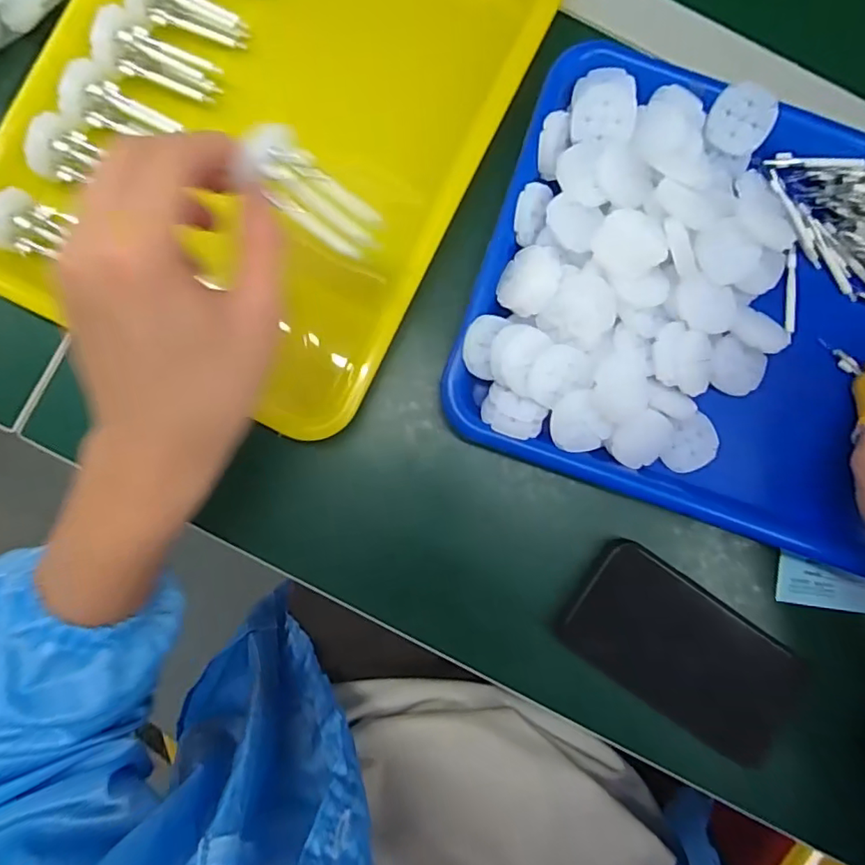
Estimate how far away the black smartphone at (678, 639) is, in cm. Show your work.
Edge pixels: (581, 581), (784, 724)
True size parallel to the image plane ~ 14.5 cm
Size in pixels = sqrt((784 - 581)**2 + (724 - 581)**2) = 248 px
Focal length ~ 560 px
Depth = focal length * true size / size in pixels = 560 * 14.5 / 248 = 32.7 cm
